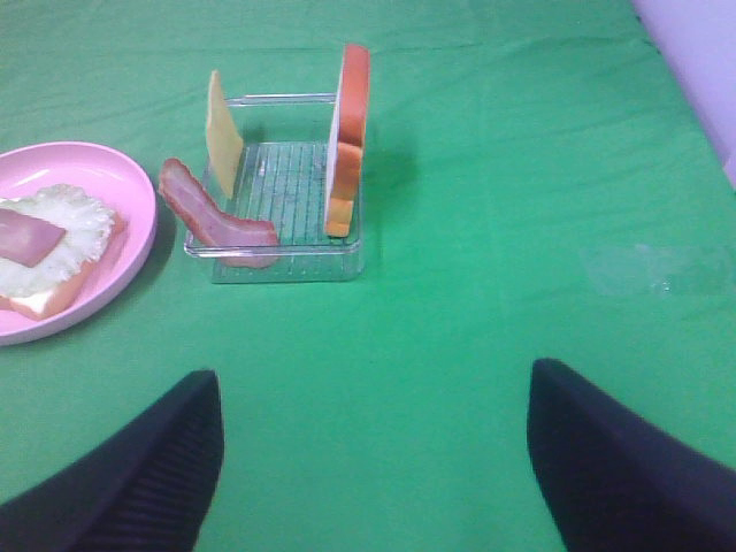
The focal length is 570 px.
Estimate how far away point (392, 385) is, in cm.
40.4
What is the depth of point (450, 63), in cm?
64.7
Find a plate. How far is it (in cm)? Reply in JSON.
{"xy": [108, 175], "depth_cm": 53.0}
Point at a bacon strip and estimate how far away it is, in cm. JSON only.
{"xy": [215, 229], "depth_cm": 45.1}
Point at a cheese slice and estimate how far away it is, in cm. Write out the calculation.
Position in the image: (223, 138)
Edge pixels: (211, 74), (234, 187)
Span in the image = sqrt((234 - 211)^2 + (187 - 74)^2) = 115 px
Physical span: about 10.0 cm
Depth = focal length * physical span / span in the image = 570 * 10.0 / 115 = 49.6 cm
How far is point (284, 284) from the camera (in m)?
0.46
